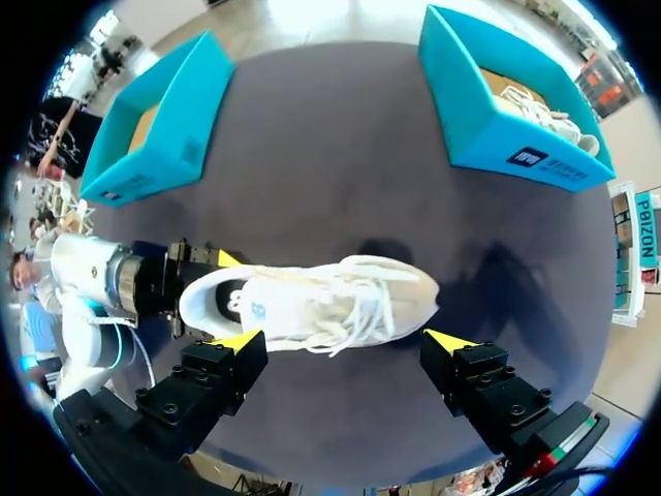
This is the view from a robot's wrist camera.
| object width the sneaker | 7.9 centimeters |
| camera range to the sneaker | 19.4 centimeters |
